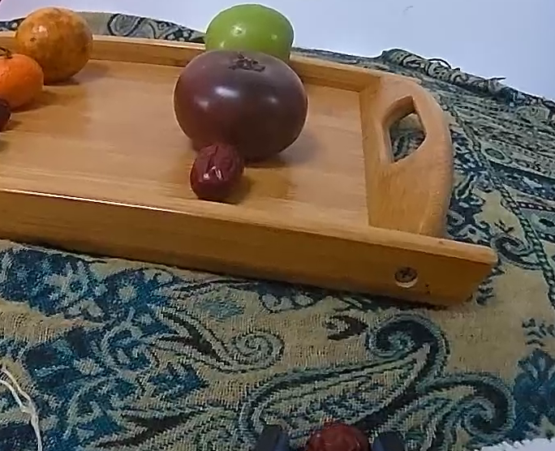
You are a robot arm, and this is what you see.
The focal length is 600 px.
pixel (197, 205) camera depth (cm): 21
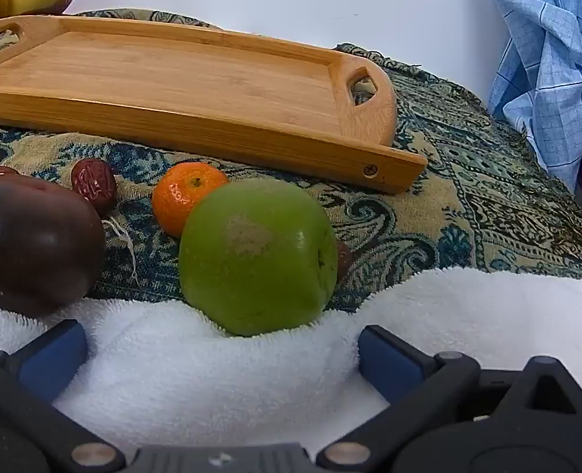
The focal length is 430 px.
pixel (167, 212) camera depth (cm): 18
